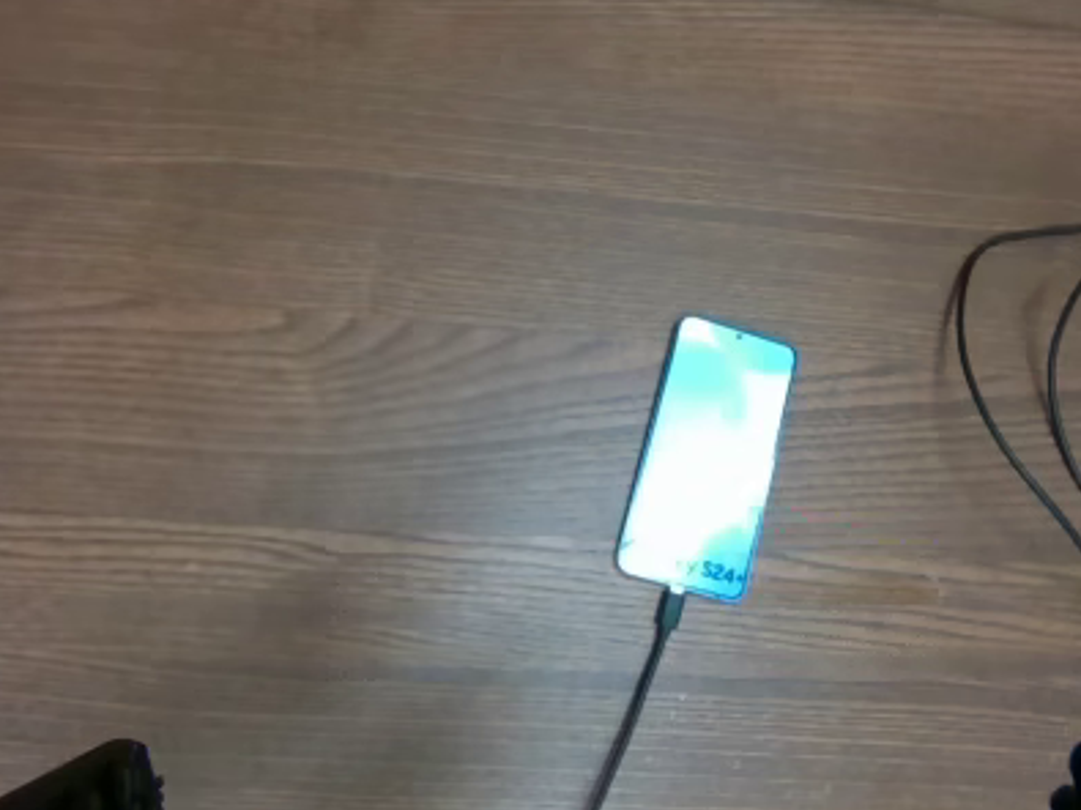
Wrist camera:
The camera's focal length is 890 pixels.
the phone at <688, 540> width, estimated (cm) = 7
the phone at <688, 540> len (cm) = 16
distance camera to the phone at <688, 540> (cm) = 50
